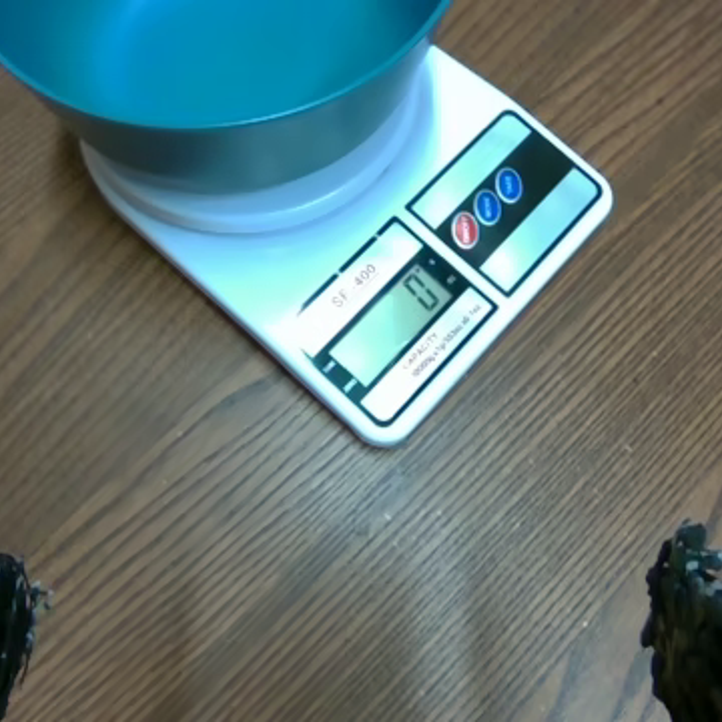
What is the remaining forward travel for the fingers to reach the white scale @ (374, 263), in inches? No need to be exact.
Around 7 in forward.
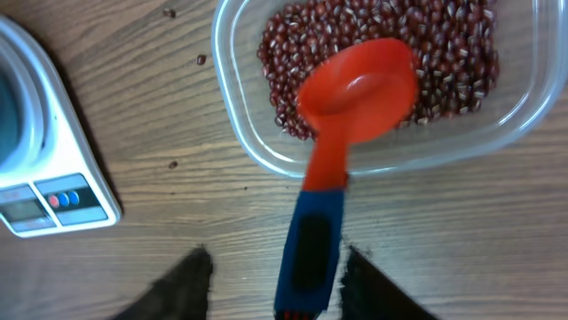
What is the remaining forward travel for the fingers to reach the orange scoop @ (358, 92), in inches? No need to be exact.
Around 3 in forward.
